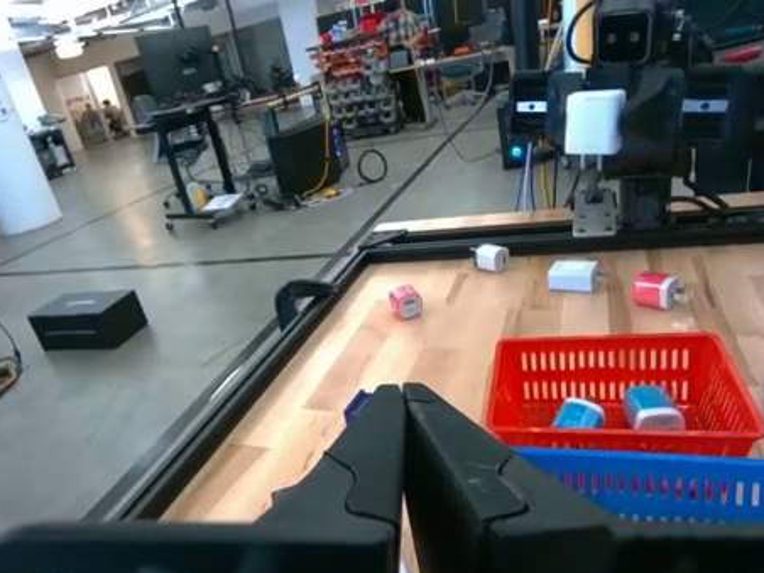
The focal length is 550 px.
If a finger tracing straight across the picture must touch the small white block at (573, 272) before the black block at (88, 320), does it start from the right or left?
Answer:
Right
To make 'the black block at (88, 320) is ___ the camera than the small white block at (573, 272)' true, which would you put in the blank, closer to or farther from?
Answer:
Farther from
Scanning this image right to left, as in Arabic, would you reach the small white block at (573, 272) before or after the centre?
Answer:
Before
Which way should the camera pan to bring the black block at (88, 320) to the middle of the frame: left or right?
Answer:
Left
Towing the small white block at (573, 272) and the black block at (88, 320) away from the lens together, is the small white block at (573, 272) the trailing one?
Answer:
Yes
